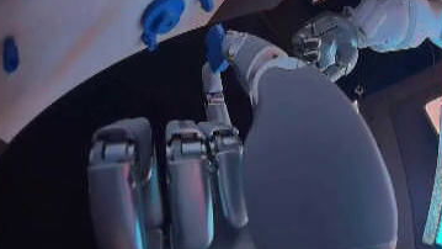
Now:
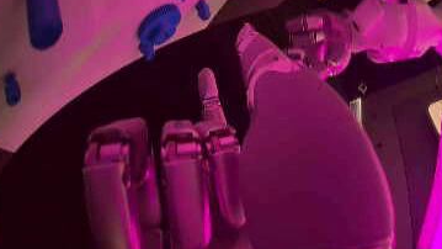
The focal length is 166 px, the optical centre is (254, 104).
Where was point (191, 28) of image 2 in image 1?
[193, 23]
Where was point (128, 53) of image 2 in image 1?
[131, 43]
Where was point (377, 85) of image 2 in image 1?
[374, 86]
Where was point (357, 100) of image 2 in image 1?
[355, 102]
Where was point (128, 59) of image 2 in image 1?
[131, 50]
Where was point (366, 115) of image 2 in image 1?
[363, 116]
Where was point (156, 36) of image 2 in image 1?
[160, 25]
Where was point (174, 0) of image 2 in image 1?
out of view
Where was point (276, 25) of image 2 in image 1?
[273, 28]
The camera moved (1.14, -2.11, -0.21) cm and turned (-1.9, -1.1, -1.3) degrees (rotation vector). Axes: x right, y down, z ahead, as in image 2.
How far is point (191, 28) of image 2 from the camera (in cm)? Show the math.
In image 1: (193, 23)
Lens distortion: too large to triangulate
Estimated depth ≈ 30.0 cm
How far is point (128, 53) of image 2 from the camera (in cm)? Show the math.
In image 1: (131, 43)
Lens distortion: too large to triangulate
Estimated depth ≈ 19.3 cm
